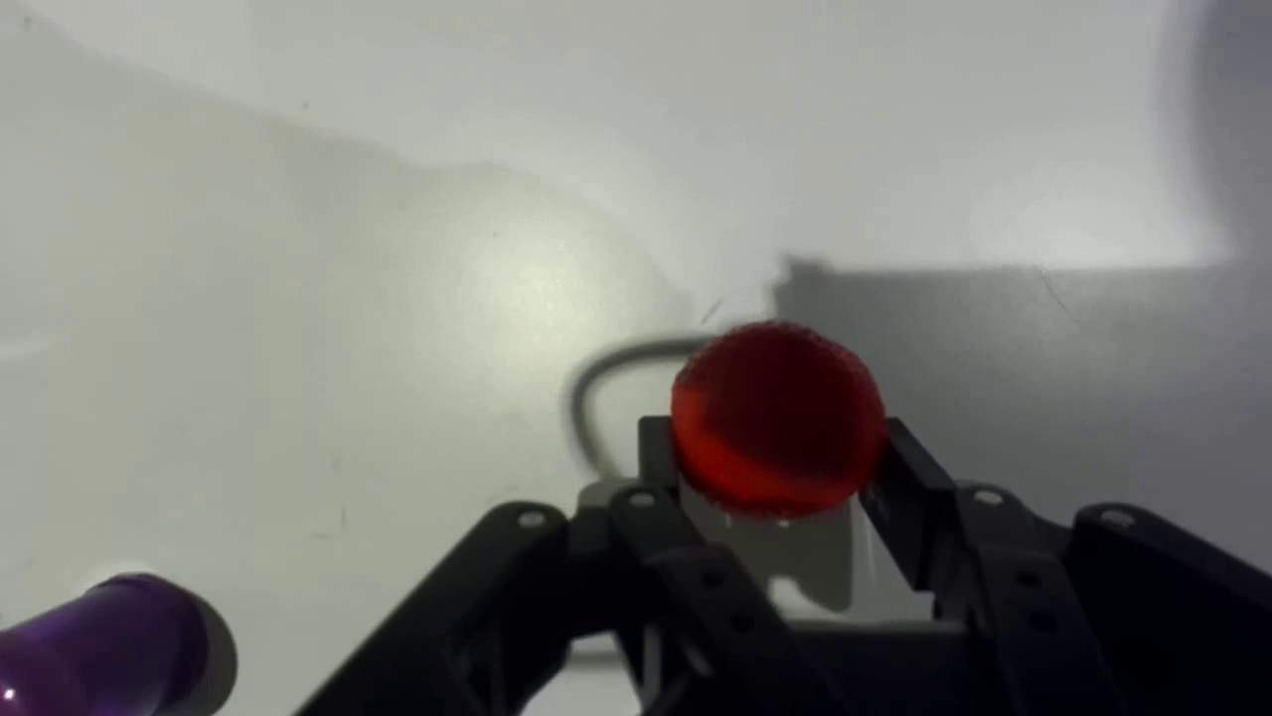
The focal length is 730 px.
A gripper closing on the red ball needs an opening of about forty-three millimetres.
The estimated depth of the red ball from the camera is one hundred forty-seven millimetres.
